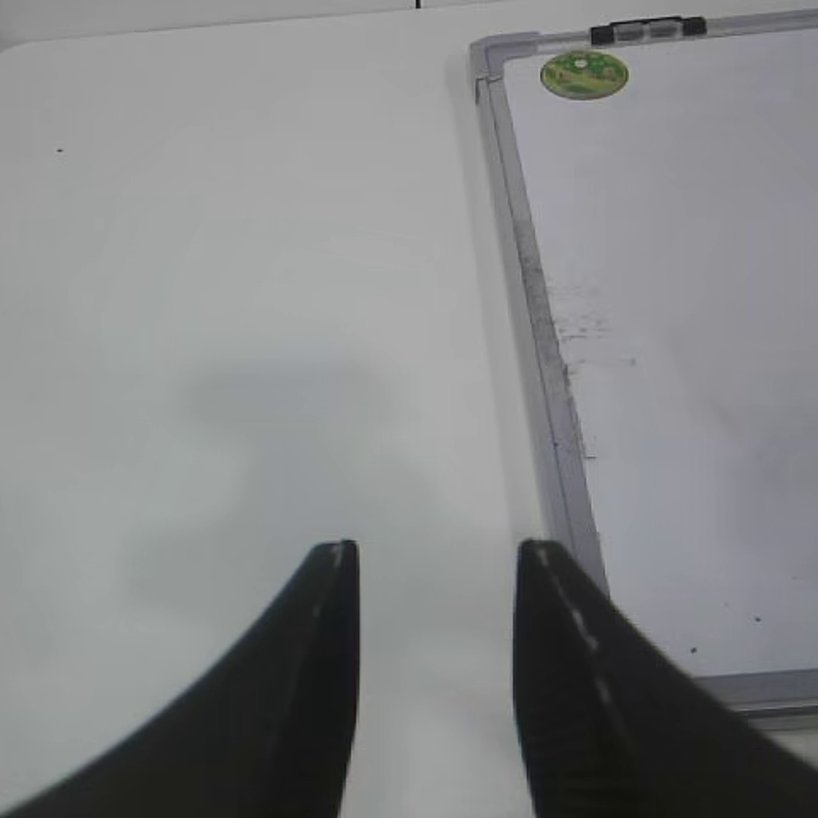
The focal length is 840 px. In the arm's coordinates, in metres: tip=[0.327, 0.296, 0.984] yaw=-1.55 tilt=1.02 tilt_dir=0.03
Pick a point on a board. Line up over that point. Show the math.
Board: pixel (726, 428)
Where the gripper would land: below the image
Error right in the image ≈ 0.124 m
Error up in the image ≈ 0.161 m
Image right, in the arm's axes = (cos(yaw), sin(yaw)) = (cos(-1.55), sin(-1.55)) = (0.021, -1.000)
Image up, in the arm's axes = (-sin(yaw), cos(yaw)) = (1.000, 0.021)
Move = error right · image right + error up · image up = 0.124 · (0.021, -1.000) + 0.161 · (1.000, 0.021) = (0.164, -0.121) m
Target = tip + move = (0.327, 0.296) + (0.164, -0.121) = (0.491, 0.175) m
Distance to move = √(0.164² + (-0.121)²) = 0.204 m
Lined up to begin with (within 0.02 m)? 0.204 ≥ 0.02, so no
